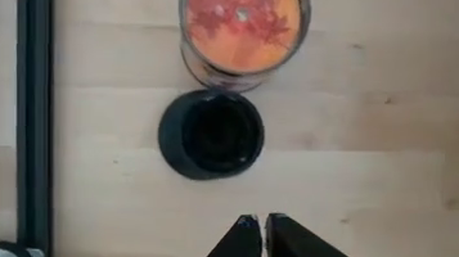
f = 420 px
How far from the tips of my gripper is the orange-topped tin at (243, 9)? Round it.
The orange-topped tin at (243, 9) lies roughly 18 centimetres from the fingertips.

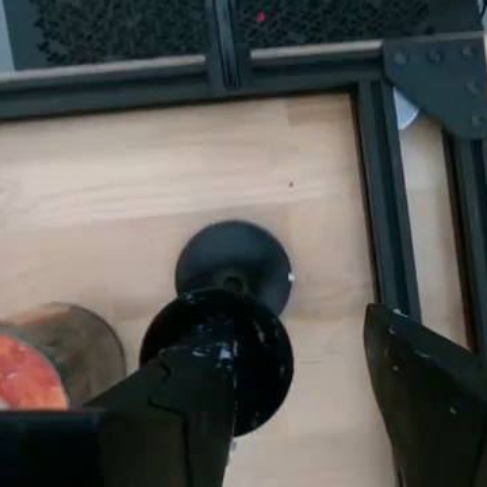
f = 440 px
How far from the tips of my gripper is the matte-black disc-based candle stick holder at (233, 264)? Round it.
The matte-black disc-based candle stick holder at (233, 264) lies roughly 15 centimetres from the fingertips.

